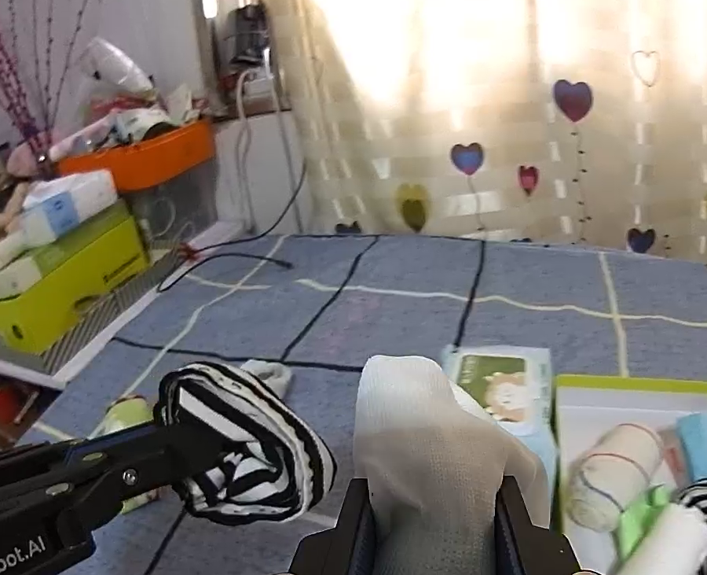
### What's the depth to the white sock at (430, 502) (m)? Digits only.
0.094

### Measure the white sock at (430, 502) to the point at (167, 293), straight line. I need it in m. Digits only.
0.644

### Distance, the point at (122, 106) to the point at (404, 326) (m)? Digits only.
0.664

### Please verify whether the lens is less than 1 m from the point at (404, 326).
yes

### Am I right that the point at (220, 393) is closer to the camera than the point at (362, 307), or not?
yes

